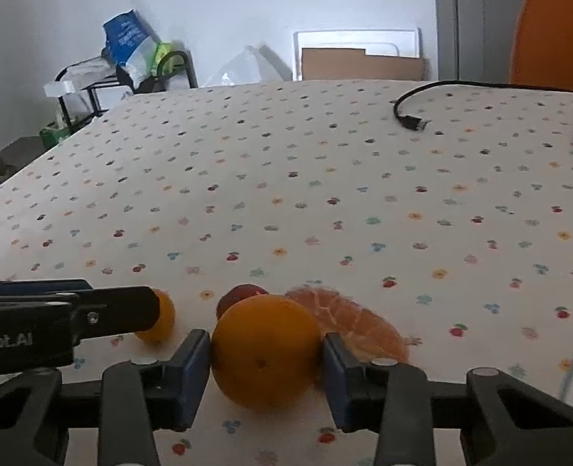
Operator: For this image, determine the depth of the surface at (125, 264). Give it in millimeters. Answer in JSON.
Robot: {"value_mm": 277}
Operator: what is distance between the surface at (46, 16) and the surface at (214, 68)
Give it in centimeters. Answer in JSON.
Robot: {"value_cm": 97.8}
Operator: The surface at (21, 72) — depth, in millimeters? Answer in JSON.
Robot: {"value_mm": 2210}
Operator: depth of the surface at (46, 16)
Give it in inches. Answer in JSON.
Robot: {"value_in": 76.9}
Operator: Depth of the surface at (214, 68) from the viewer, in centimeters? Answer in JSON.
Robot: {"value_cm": 188.8}
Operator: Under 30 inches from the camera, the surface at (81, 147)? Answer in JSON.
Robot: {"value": true}
